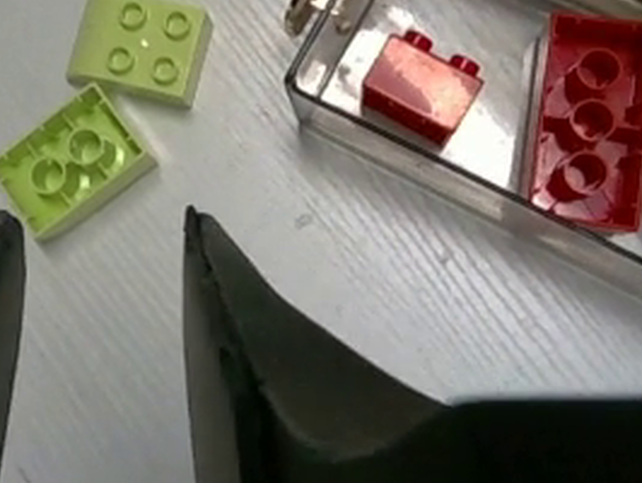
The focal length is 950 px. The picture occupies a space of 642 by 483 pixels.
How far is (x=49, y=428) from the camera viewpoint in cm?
32.2

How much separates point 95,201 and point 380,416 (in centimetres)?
25.0

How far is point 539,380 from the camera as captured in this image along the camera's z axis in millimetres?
320

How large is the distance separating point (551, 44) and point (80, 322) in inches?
7.03

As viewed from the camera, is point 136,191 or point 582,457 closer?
point 582,457

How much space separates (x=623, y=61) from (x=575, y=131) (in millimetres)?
31

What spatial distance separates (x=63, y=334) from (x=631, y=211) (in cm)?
18.5

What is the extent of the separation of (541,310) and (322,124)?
9.1cm

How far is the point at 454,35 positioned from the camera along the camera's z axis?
1.076ft

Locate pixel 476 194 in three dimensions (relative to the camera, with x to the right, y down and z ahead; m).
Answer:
(0.046, -0.015, 0.298)

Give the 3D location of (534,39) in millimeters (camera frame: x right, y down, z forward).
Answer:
(70, -68, 327)

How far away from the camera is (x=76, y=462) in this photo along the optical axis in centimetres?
32.1

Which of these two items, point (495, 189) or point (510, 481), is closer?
point (510, 481)

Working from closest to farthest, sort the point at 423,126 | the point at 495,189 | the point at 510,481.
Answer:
the point at 510,481 → the point at 495,189 → the point at 423,126

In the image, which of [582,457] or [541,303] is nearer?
[582,457]

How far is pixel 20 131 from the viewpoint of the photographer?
329 mm

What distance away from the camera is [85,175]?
0.32 meters

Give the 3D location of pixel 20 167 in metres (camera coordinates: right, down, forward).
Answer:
(-0.102, -0.024, 0.310)

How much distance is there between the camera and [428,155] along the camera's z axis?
10.49 inches

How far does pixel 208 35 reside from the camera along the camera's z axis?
327 mm

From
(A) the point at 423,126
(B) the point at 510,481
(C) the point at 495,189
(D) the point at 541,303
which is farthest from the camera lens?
(D) the point at 541,303

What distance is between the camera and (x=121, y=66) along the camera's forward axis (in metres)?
0.31

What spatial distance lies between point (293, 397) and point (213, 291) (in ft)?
0.10
